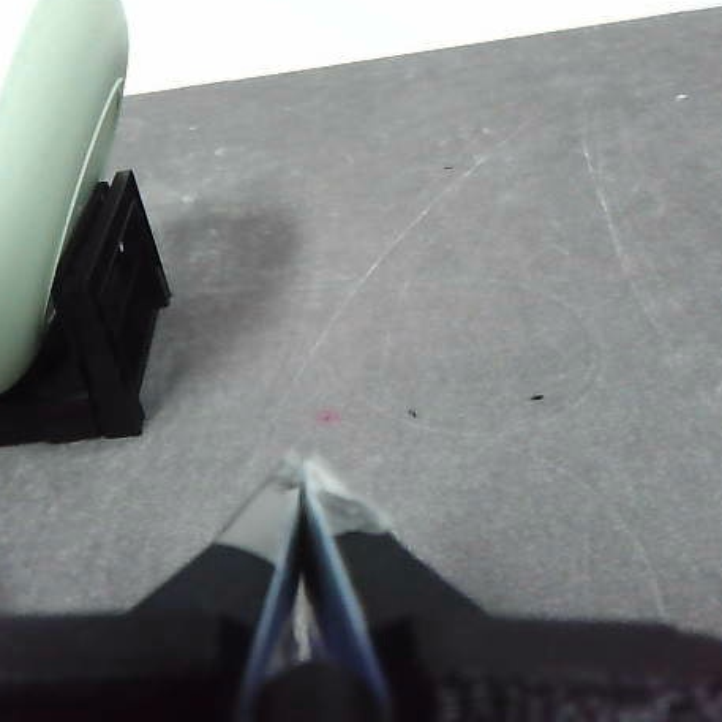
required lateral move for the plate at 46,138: left
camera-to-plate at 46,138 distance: 233 mm
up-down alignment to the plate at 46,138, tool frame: up 50 mm
